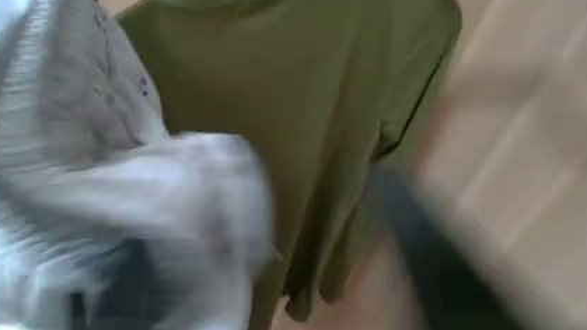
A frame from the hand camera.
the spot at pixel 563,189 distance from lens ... 60 centimeters
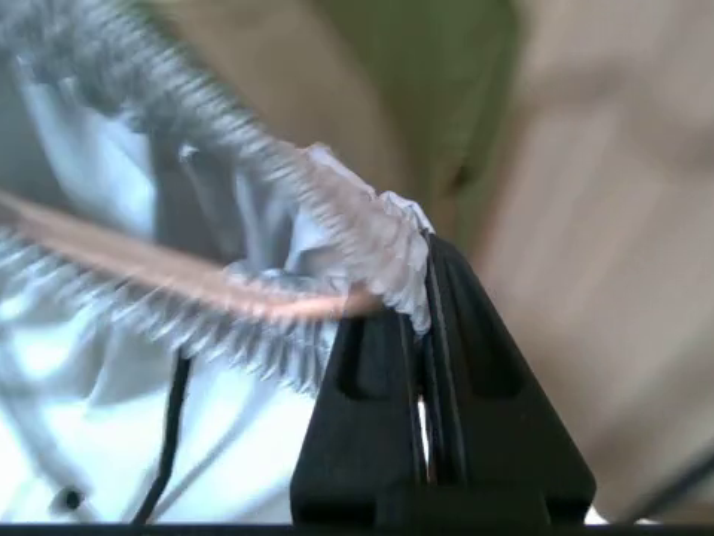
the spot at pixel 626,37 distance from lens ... 43 centimeters
